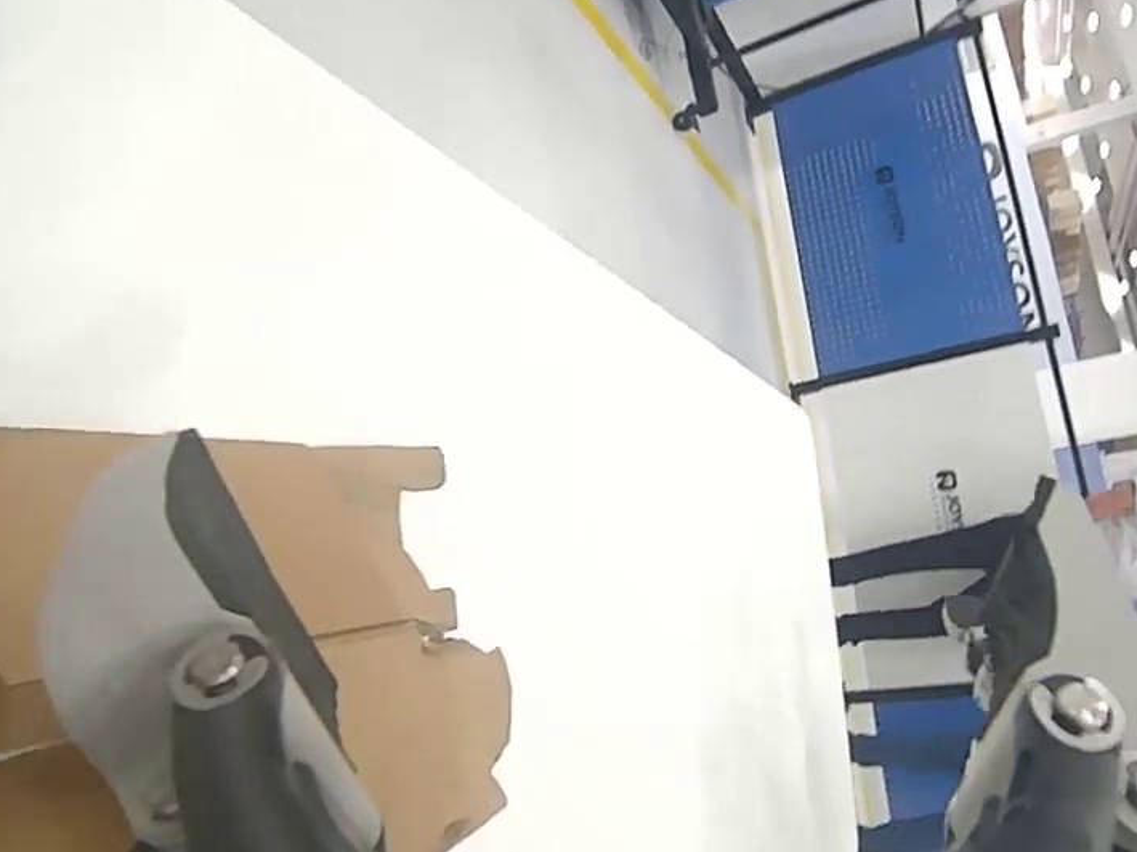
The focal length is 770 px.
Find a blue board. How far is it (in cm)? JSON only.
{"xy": [903, 255], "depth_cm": 360.4}
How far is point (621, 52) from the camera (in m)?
2.44
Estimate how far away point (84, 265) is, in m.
0.20
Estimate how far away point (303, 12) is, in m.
1.17
